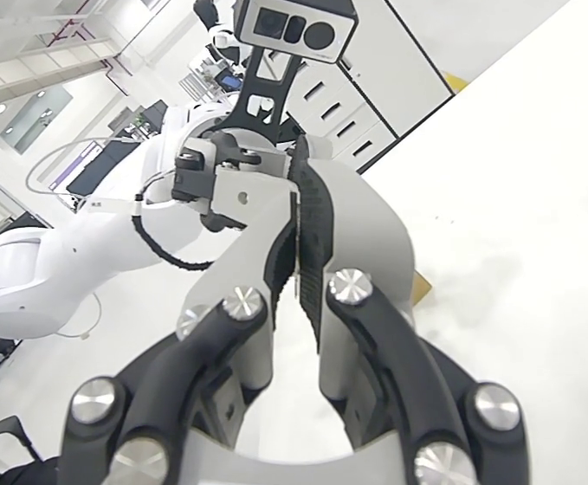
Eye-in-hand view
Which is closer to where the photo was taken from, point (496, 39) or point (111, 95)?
point (496, 39)
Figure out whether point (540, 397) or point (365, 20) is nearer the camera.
point (540, 397)
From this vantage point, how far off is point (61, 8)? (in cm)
about 491 cm
